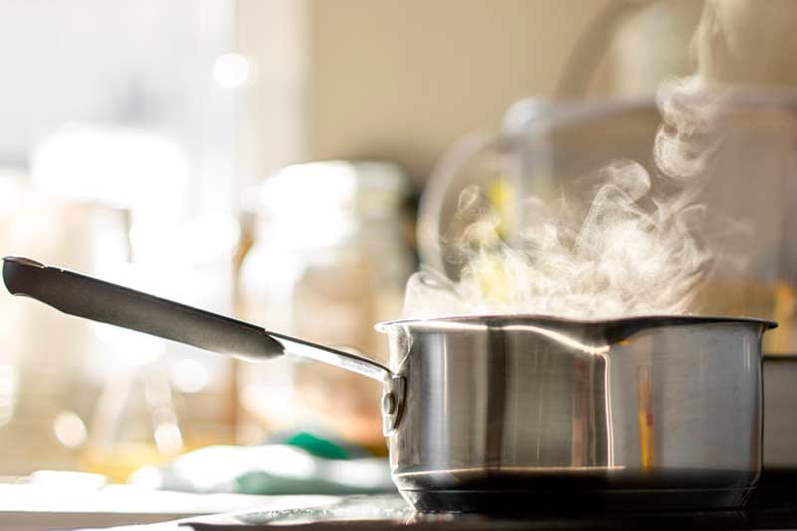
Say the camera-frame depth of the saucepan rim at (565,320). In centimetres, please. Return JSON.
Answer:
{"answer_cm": 87.8}
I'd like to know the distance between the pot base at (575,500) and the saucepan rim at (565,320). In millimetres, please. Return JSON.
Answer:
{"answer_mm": 78}
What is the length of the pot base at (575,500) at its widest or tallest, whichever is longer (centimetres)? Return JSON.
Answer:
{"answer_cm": 14.7}
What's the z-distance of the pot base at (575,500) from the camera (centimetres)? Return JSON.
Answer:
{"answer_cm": 87.3}
